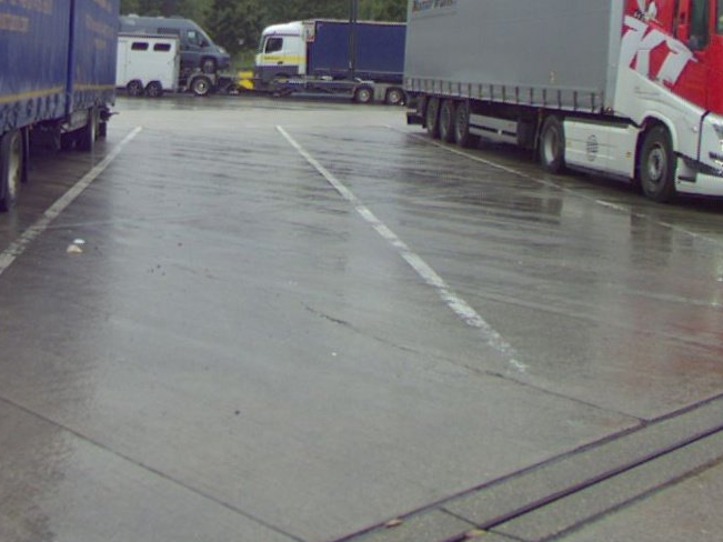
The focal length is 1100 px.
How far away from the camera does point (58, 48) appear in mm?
12608

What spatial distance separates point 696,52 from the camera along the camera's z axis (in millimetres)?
15663

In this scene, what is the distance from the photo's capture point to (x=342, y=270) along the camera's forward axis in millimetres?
9115

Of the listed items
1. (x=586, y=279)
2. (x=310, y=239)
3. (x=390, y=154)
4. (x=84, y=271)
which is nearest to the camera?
(x=84, y=271)

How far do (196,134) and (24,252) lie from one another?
49.9ft

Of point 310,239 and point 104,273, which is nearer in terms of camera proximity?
point 104,273

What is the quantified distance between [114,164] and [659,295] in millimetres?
8956

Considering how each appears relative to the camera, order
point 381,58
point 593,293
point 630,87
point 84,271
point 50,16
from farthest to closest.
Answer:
point 381,58 → point 630,87 → point 50,16 → point 593,293 → point 84,271

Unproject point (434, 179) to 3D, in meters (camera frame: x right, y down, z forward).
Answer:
(1.04, -1.32, 17.12)

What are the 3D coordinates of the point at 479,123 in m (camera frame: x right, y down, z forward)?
(2.47, -3.10, 25.15)

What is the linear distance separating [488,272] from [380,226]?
2.53 m

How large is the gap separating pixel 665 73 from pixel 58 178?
27.9 feet

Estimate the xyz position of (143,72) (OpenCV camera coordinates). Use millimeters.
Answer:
(-9119, -8068, 46473)

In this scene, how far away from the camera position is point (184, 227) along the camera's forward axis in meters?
10.6

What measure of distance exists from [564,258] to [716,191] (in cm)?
570

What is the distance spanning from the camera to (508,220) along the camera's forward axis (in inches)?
511

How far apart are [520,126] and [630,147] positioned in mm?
4851

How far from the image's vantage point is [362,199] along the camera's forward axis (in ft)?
45.5

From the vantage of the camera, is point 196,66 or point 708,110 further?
point 196,66

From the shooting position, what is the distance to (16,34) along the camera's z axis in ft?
32.2

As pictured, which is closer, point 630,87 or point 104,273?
point 104,273

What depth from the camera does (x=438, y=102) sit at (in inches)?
1109

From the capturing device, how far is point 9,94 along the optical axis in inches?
384
